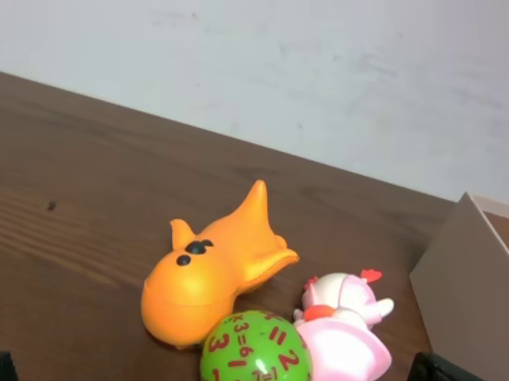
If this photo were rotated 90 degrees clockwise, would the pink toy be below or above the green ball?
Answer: below
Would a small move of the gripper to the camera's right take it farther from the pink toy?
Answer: no
